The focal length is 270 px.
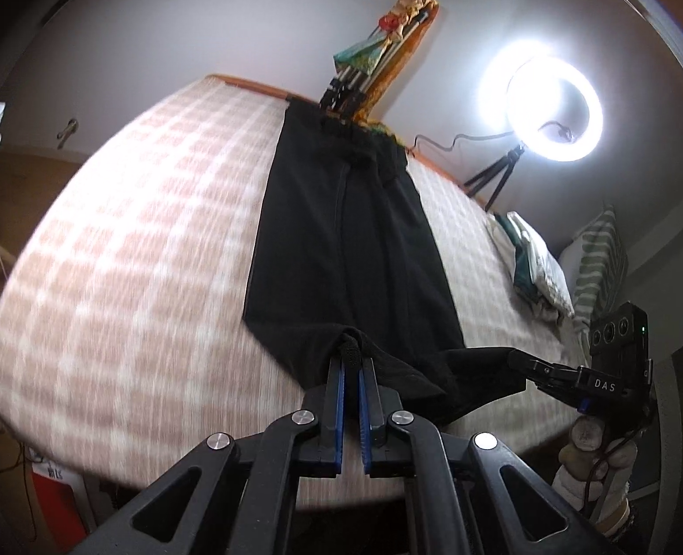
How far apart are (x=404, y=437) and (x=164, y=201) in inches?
9.92

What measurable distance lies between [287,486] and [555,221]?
3.492 ft

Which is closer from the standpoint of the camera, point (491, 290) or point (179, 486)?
point (179, 486)

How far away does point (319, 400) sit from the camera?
0.279ft

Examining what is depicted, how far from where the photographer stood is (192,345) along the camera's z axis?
0.509ft

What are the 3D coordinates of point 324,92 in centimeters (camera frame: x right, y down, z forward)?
(-3.8, -39.6, 47.9)

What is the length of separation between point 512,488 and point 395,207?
34.2cm

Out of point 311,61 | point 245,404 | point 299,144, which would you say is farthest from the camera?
point 311,61

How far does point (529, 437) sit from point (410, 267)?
29.6 centimetres

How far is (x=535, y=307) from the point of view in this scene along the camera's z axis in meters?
0.45

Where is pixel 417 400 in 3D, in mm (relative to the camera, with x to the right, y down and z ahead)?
(47, 76, 152)

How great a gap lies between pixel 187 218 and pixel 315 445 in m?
0.21

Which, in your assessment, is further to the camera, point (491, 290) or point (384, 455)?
point (491, 290)

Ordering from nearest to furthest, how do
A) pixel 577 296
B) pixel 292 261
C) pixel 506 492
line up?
pixel 506 492 → pixel 292 261 → pixel 577 296

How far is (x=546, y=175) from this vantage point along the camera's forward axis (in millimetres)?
598

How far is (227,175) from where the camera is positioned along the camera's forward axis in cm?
25.3

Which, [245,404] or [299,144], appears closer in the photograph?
[245,404]

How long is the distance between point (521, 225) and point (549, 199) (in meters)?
0.37

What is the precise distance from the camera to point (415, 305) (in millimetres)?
251

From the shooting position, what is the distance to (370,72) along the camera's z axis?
1.299 ft

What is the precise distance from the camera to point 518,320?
1.277ft

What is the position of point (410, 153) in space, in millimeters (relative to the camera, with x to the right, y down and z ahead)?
(152, -279, 547)

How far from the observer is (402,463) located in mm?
59
